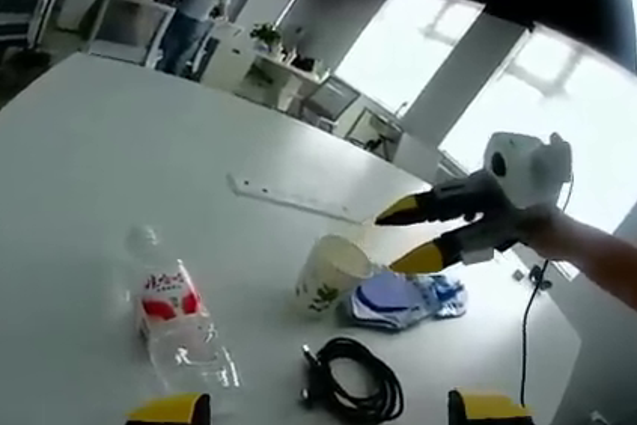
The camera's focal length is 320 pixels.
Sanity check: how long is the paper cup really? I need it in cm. 9.3 cm
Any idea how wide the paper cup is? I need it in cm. 5.9 cm
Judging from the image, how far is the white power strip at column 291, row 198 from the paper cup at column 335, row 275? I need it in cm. 28.1 cm
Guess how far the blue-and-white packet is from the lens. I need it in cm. 49.7 cm
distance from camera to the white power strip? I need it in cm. 56.5 cm
